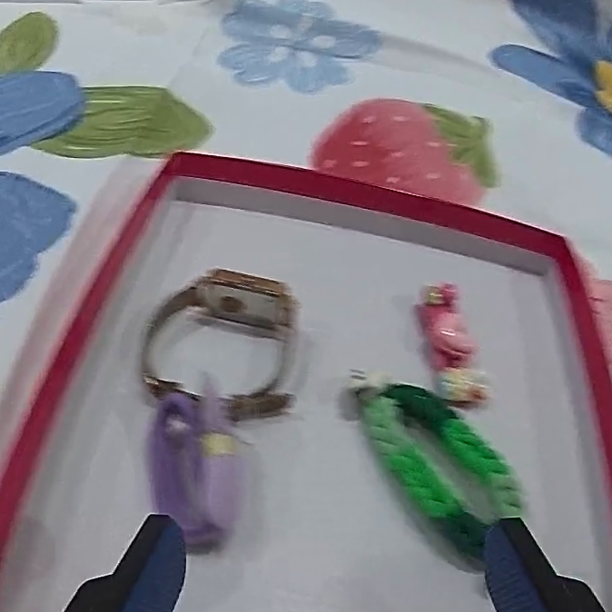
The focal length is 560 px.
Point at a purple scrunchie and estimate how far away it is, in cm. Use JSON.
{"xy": [196, 480], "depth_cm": 17.6}
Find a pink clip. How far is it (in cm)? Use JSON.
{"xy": [449, 340], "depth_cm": 23.7}
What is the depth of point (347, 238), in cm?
27.3
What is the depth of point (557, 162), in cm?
34.7
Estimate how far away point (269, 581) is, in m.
0.171
